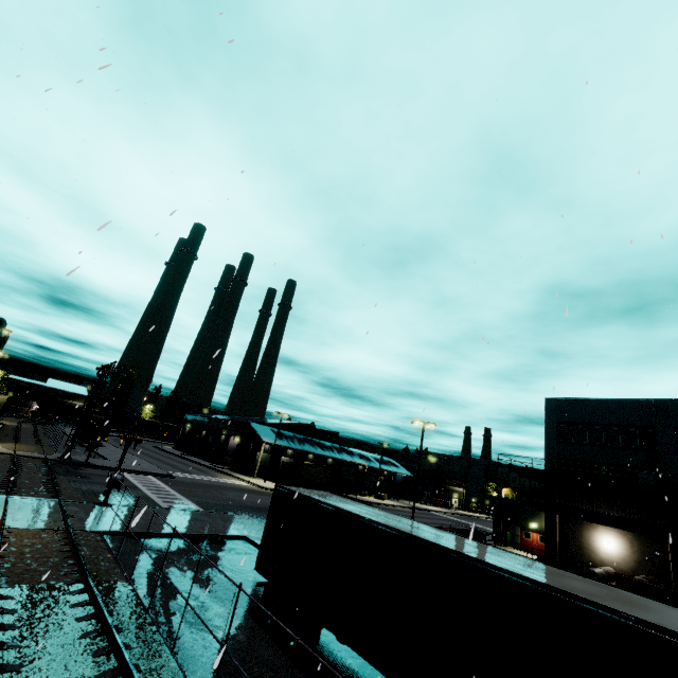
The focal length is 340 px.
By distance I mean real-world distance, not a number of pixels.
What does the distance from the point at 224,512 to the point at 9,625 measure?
17.0 metres

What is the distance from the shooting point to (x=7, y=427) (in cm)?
4691

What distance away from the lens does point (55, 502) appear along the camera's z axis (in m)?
17.2

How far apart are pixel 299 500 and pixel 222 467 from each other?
4892 centimetres

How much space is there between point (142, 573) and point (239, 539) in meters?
7.59

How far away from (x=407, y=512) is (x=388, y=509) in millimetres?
3801

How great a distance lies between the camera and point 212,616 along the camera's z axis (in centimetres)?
1070

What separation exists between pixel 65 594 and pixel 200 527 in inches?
395

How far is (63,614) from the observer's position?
8.28 metres

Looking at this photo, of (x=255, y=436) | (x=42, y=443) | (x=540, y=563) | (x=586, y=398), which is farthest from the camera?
(x=255, y=436)

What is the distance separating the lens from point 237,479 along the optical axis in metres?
46.9

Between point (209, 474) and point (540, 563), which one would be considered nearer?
point (540, 563)

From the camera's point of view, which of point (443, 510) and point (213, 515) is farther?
point (443, 510)

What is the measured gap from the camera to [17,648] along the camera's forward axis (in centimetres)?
685

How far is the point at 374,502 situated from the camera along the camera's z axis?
180 ft

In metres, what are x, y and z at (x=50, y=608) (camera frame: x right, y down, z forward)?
(-7.17, 6.70, 8.42)

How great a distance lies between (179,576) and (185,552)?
3.13 meters

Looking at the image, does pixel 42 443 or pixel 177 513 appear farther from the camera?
pixel 42 443

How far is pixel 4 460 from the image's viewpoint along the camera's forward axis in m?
25.5

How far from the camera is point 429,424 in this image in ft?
105

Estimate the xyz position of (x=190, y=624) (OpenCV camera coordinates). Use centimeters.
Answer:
(-414, 793, 942)

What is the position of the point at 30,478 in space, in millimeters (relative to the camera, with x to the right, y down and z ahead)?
(-19827, 8944, 21766)

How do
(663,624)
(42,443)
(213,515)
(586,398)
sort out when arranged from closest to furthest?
(663,624) → (213,515) → (586,398) → (42,443)
